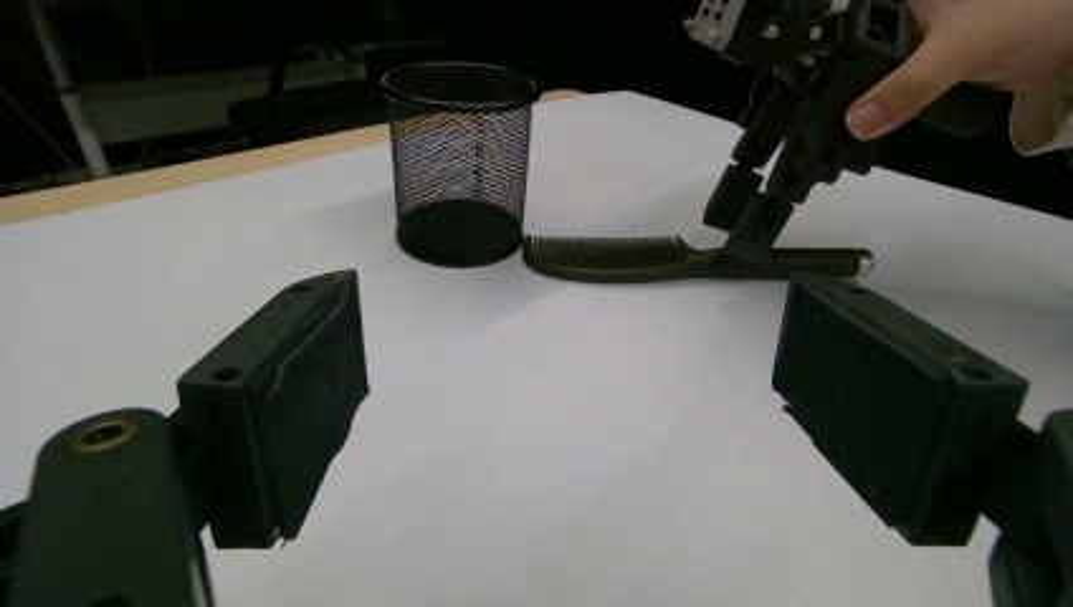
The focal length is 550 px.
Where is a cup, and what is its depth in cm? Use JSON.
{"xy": [459, 198], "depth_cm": 30.8}
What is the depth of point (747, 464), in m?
0.229
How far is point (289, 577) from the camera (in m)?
0.176
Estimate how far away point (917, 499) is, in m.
0.075
